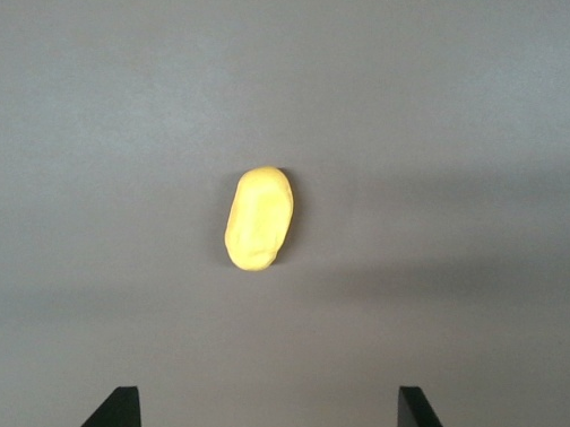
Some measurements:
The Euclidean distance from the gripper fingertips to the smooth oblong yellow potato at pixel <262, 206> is 225 mm.
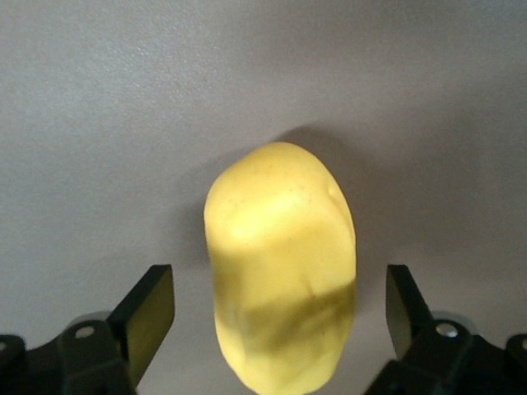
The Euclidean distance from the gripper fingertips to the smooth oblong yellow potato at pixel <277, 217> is 49 mm.
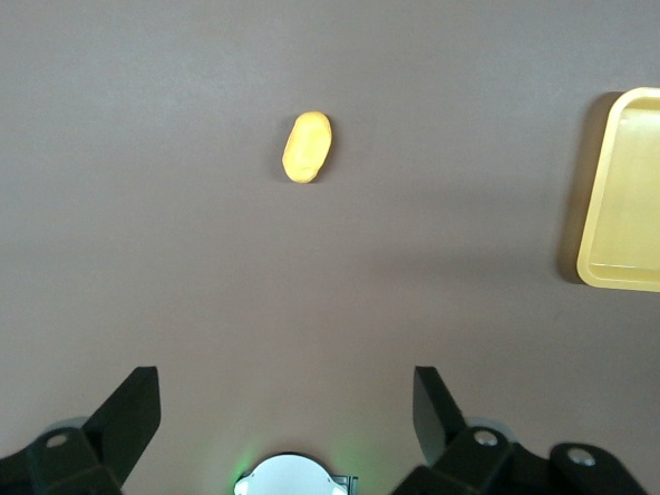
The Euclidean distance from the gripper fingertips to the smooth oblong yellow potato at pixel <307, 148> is 415 mm.
